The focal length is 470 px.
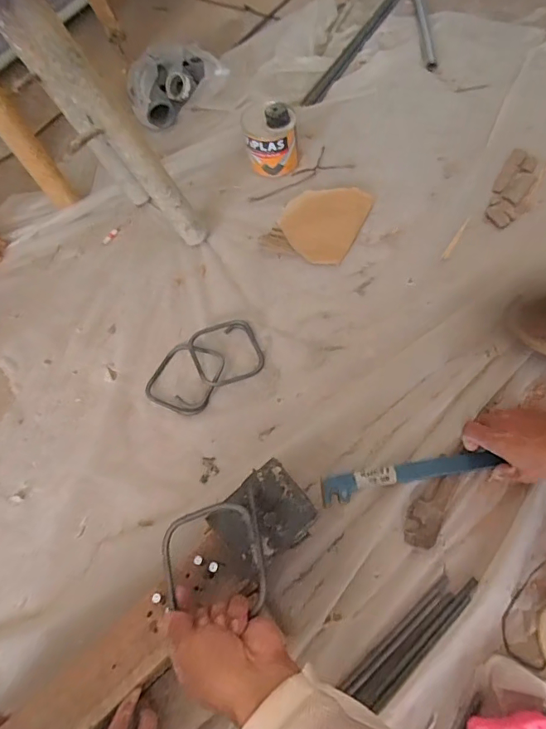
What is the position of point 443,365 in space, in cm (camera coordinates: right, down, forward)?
(24.8, -0.2, 65.0)

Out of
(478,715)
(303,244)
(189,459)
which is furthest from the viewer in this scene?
(303,244)

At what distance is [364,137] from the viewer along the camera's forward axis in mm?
871

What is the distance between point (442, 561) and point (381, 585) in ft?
0.257

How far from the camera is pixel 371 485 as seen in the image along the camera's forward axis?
0.588 metres

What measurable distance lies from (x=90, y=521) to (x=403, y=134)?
836mm

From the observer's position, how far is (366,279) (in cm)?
73.4

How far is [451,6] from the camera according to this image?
0.989 metres

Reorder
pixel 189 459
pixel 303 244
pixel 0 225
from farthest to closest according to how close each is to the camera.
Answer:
pixel 0 225
pixel 303 244
pixel 189 459

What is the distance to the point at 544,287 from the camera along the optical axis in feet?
2.217

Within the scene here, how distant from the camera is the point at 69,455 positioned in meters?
0.688

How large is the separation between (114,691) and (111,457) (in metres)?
0.272

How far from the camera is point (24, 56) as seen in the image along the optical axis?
2.155 feet

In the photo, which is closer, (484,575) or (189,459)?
(484,575)

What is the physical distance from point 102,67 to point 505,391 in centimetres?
106.6

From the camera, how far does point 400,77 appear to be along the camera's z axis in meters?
0.929

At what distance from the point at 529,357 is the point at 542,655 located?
351mm

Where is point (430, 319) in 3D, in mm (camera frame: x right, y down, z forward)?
(241, -71, 682)

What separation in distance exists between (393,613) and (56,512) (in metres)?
0.435

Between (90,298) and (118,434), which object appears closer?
(118,434)

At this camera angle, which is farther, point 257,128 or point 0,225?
point 0,225

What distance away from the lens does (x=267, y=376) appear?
691mm

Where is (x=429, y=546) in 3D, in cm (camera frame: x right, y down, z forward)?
(18.7, 20.9, 55.4)
